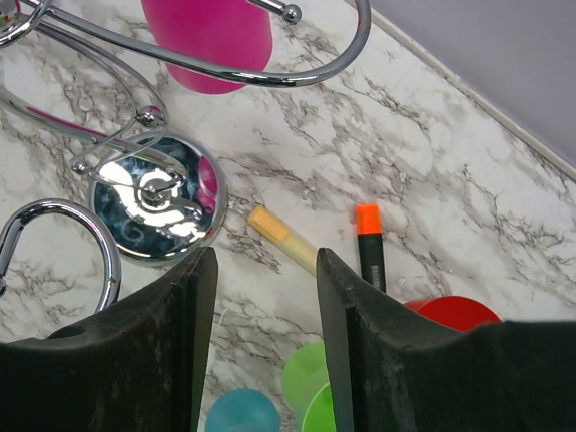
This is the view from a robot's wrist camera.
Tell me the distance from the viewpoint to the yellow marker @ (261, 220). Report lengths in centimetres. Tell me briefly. The camera is 42.4 cm from the yellow marker @ (261, 220).
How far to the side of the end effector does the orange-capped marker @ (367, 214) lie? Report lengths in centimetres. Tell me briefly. Probably 10.4 cm right.
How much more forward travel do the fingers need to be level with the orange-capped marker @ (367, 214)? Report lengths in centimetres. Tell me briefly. 19.3 cm in the pointing direction.
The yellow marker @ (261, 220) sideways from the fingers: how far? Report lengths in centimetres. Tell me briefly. Estimate: 1.2 cm left.
